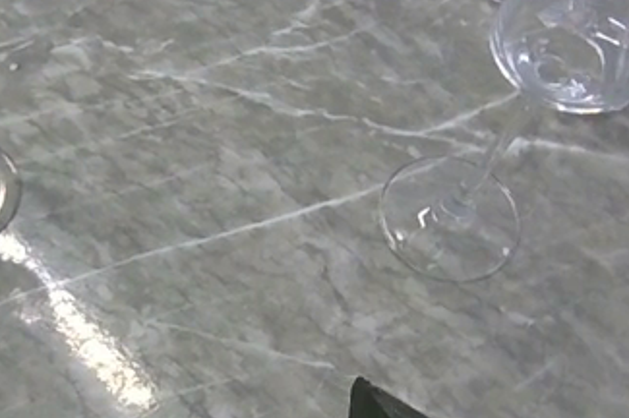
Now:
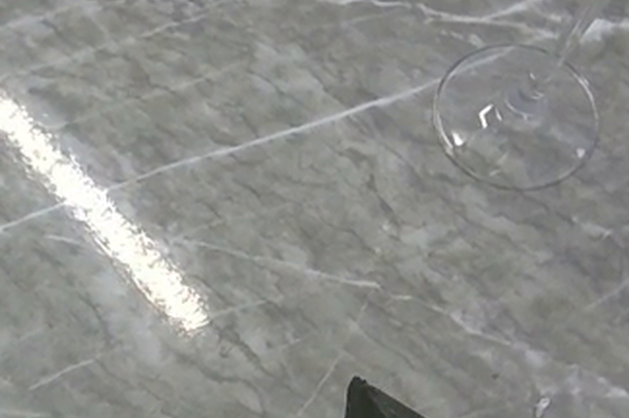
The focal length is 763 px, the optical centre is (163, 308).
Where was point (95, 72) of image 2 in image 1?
[76, 168]
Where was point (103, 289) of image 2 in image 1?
[82, 366]
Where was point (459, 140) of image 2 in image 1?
[401, 237]
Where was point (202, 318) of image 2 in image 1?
[173, 394]
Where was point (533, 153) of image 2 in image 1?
[465, 251]
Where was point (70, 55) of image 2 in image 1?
[53, 151]
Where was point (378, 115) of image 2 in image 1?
[330, 213]
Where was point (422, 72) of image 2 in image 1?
[368, 177]
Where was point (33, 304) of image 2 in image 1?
[16, 380]
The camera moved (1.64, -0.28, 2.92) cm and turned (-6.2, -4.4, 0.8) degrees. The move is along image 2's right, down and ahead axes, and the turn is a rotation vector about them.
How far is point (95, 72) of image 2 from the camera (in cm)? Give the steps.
Same point in image 1: (76, 168)
Lens distortion: small
Corrected for the turn = (76, 168) rotated by (6.2, 4.4, -0.8) degrees = (131, 83)
Parallax in x = 131 − 95 = 36 px
Pixels from centre = 131 − 163 = -32 px
Depth = (focal length × move right − pixels from centre × move ahead) / parallax = (763 × 1.64 − (-32) × 2.92) / 36 = (1251.32 − (-93.44)) / 36 = 1344.76 / 36 = 37.4 cm
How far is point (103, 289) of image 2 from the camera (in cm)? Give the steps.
Same point in image 1: (82, 366)
Lens distortion: small
Corrected for the turn = (82, 366) rotated by (6.2, 4.4, -0.8) degrees = (141, 284)
Parallax in x = 141 − 103 = 38 px
Pixels from centre = 141 − 163 = -22 px
Depth = (focal length × move right − pixels from centre × move ahead) / parallax = (763 × 1.64 − (-22) × 2.92) / 38 = (1251.32 − (-64.24)) / 38 = 1315.56 / 38 = 34.6 cm
